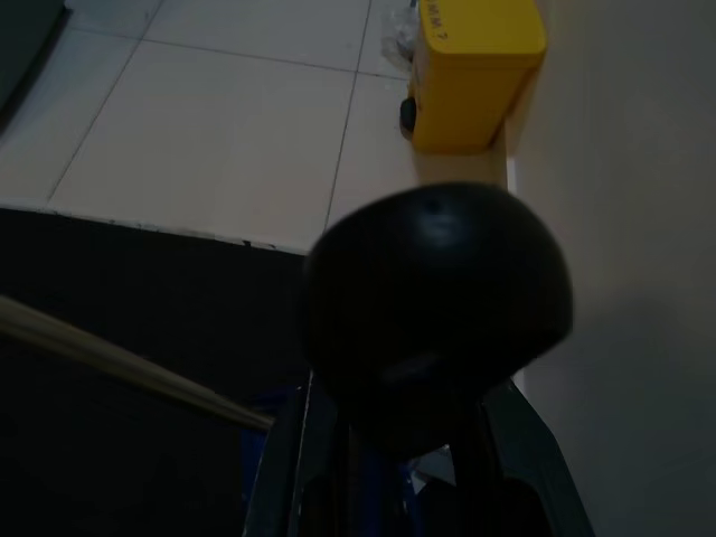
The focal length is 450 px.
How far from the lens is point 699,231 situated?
14.78 inches

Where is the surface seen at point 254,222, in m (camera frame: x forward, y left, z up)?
(0.865, 0.199, 0.081)

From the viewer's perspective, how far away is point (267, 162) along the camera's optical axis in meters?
0.93

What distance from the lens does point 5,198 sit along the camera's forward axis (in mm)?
845

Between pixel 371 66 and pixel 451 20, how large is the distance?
0.33 m

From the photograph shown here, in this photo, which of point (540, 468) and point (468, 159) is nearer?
point (540, 468)

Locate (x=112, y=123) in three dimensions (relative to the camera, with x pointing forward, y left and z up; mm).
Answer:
(940, 513, 294)

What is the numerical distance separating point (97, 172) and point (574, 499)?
1.01m

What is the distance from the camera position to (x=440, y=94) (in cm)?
83.2

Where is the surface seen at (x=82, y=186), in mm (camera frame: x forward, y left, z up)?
(870, 533, 151)

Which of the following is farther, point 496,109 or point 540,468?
point 496,109

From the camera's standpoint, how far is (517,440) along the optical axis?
71mm

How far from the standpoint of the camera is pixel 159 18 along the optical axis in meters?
1.10

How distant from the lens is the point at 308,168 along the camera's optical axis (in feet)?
3.05

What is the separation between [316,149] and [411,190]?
93.4cm

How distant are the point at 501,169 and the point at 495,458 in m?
0.88

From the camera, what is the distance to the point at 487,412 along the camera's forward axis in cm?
7.4

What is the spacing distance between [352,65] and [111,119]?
550 mm

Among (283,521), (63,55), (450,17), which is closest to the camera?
(283,521)

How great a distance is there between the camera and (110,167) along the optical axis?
2.933 ft

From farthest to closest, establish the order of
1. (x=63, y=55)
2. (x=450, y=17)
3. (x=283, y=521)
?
(x=63, y=55), (x=450, y=17), (x=283, y=521)

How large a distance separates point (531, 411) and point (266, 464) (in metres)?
0.04

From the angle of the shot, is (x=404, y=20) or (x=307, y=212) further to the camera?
(x=404, y=20)
